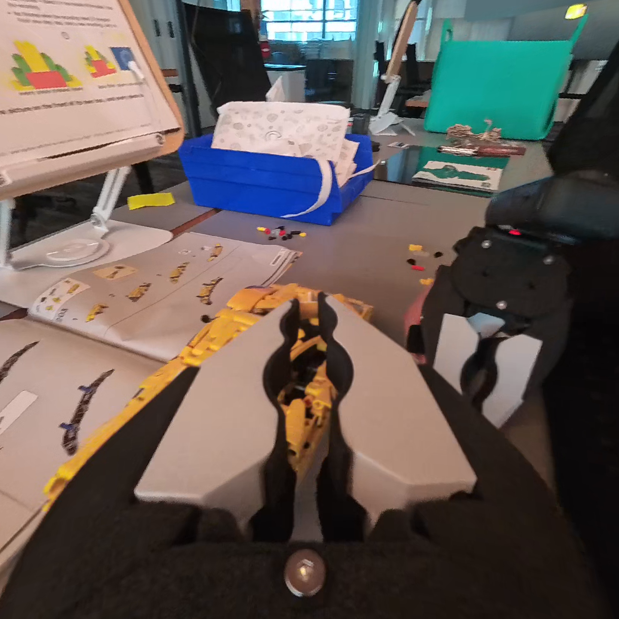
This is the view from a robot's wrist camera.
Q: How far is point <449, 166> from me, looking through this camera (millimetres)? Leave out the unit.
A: 881
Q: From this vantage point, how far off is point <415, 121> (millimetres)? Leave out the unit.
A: 1530
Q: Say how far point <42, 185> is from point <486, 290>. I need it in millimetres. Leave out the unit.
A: 411
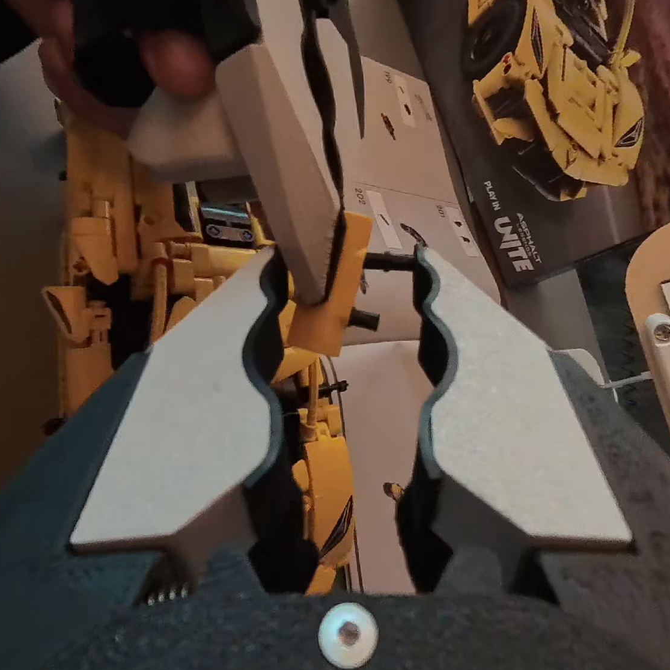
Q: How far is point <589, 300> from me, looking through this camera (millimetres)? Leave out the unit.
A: 2039
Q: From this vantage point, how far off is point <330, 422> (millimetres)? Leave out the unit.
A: 251
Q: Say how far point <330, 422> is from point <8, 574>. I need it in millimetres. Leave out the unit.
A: 193
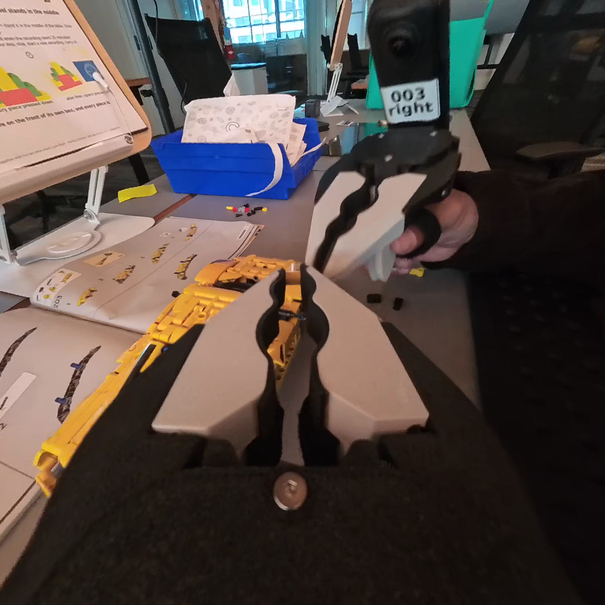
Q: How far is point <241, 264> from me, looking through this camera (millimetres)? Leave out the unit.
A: 310
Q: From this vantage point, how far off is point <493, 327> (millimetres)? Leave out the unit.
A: 258
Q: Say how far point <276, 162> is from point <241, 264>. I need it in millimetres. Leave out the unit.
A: 238
